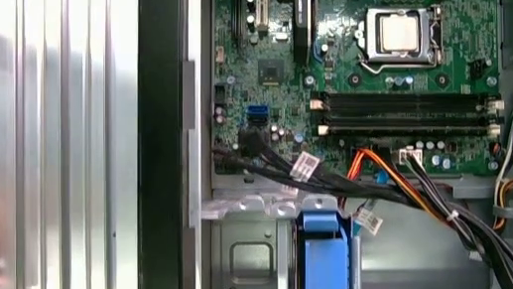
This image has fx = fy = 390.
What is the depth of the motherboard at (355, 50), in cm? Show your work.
Physical size ≈ 24.3 cm
Edge pixels: (214, 50), (498, 50)
Size in pixels = 498 - 214 = 284 px
Distance = focal length × physical size / size in pixels = 390 × 24.3 / 284 = 33.4 cm
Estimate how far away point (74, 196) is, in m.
0.34
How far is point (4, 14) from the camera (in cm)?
34.5
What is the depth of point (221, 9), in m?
0.33
